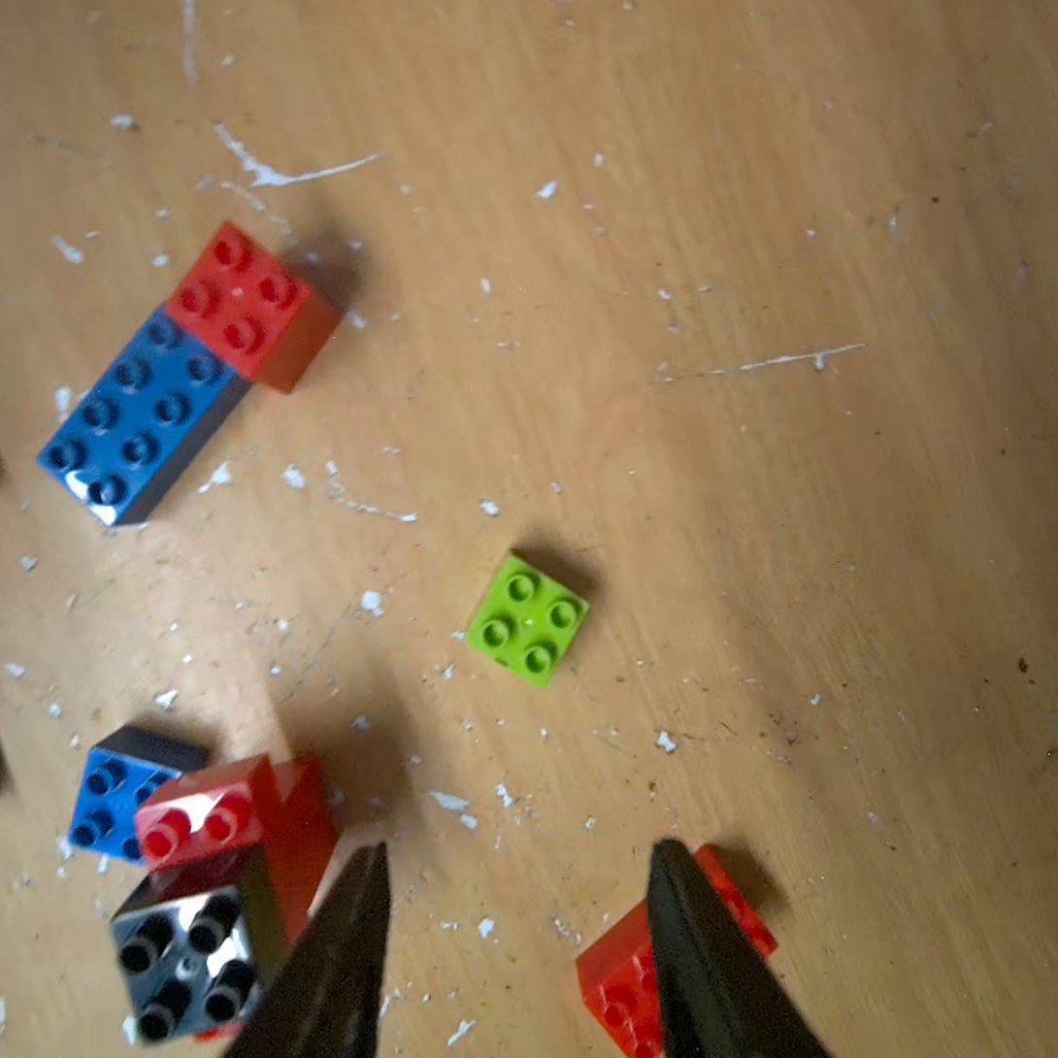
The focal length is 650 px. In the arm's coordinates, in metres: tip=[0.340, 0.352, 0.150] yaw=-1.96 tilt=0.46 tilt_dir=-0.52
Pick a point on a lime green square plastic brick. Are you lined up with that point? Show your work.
Lime green square plastic brick: pixel (531, 616)
Going straight down, the gripper lands at: (480, 657)
Error right in the image ≈ 0.016 m
Error up in the image ≈ 0.016 m
Image right, in the arm's axes = (cos(yaw), sin(yaw)) = (cos(-1.96), sin(-1.96)) = (-0.379, -0.925)
Image up, in the arm's axes = (-sin(yaw), cos(yaw)) = (0.925, -0.379)
Move = error right × image right + error up × image up = 0.016 × (-0.379, -0.925) + 0.016 × (0.925, -0.379) = (0.009, -0.021) m
Target = tip + move = (0.340, 0.352) + (0.009, -0.021) = (0.349, 0.331) m
Length of the move = √(0.009² + (-0.021)²) = 0.023 m
Lined up (within 0.02 m)? 0.023 ≥ 0.02, so no
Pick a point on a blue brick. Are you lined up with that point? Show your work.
Blue brick: pixel (162, 398)
Going straight down, the gripper lands at: (480, 657)
Error right in the image ≈ -0.099 m
Error up in the image ≈ 0.081 m
Image right, in the arm's axes = (cos(yaw), sin(yaw)) = (cos(-1.96), sin(-1.96)) = (-0.379, -0.925)
Image up, in the arm's axes = (-sin(yaw), cos(yaw)) = (0.925, -0.379)
Move = error right × image right + error up × image up = -0.099 × (-0.379, -0.925) + 0.081 × (0.925, -0.379) = (0.112, 0.061) m
Target = tip + move = (0.340, 0.352) + (0.112, 0.061) = (0.452, 0.413) m
Length of the move = √(0.112² + 0.061²) = 0.128 m
Lined up (within 0.02 m)? 0.128 ≥ 0.02, so no
